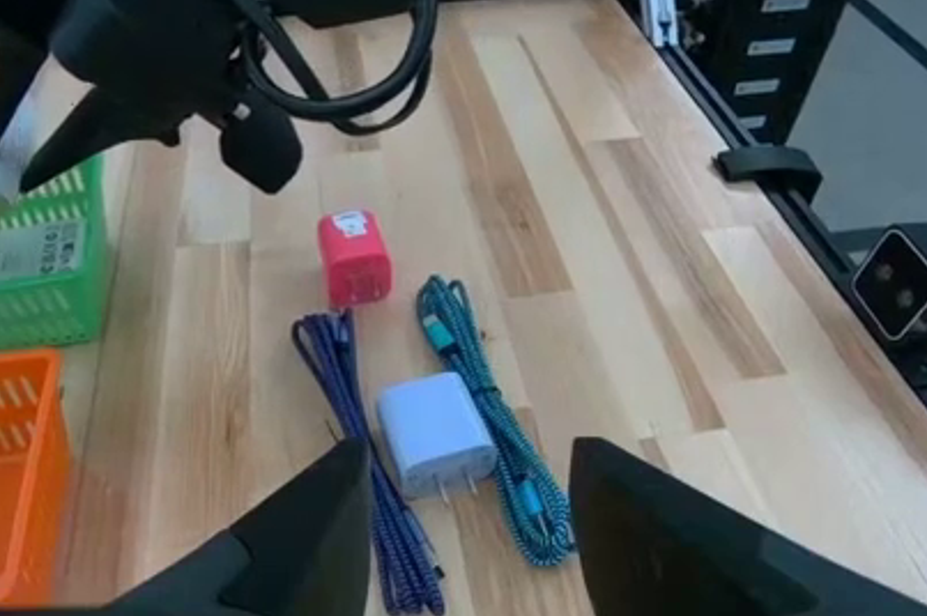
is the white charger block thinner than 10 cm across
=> Yes
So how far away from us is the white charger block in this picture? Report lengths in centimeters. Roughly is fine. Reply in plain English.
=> Around 32 cm.
